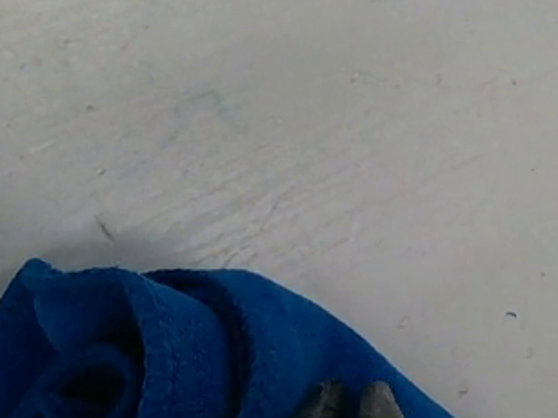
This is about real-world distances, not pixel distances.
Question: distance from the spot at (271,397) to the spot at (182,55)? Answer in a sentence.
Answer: Measured in 3D, the distance from the spot at (271,397) to the spot at (182,55) is 3.3in.

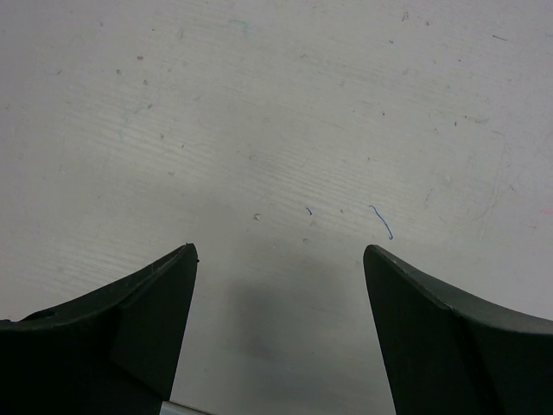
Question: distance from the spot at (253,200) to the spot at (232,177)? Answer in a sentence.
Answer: Measured in 3D, the distance from the spot at (253,200) to the spot at (232,177) is 0.7in.

